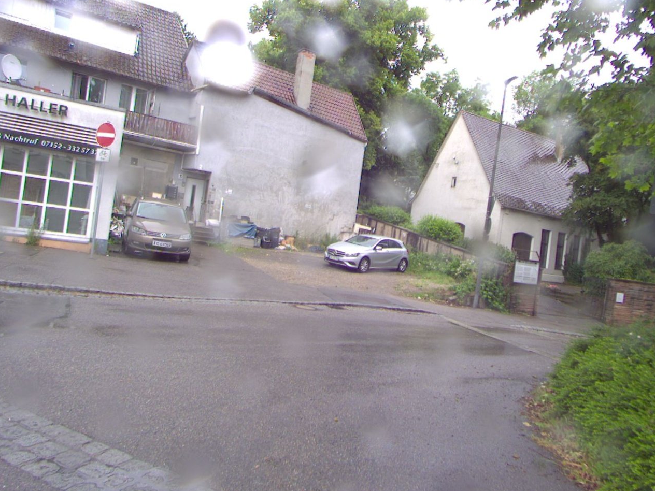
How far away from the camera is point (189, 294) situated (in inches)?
410

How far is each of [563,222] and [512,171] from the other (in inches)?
207

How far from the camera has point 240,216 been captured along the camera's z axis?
26.0 meters

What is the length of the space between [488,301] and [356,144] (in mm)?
13040

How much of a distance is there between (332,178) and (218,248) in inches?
325

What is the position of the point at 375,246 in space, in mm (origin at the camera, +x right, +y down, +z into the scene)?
(1976, 37, 20610)

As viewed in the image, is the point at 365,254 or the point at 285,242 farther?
the point at 285,242

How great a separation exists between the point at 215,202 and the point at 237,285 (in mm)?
13234

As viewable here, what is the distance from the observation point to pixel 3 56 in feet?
72.1

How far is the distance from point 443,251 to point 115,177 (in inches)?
565

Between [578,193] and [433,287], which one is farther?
[578,193]

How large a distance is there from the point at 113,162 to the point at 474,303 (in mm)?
12381

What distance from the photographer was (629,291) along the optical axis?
65.9 ft

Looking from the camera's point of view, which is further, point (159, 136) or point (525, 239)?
point (525, 239)

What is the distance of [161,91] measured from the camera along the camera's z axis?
24.8 m

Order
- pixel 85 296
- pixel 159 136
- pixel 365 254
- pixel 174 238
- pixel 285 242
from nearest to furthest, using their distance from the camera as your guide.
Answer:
1. pixel 85 296
2. pixel 174 238
3. pixel 365 254
4. pixel 159 136
5. pixel 285 242

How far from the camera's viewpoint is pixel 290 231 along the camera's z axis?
27.2m

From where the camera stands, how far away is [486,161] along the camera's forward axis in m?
31.7

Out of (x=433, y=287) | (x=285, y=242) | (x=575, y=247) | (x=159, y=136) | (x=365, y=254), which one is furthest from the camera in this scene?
(x=575, y=247)

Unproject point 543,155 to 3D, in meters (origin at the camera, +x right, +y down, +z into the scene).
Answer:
(15.51, -6.19, 35.68)

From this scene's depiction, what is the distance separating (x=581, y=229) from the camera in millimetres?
30040

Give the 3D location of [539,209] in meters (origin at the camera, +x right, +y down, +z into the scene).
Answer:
(13.25, -2.15, 31.14)

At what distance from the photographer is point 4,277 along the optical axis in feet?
27.9
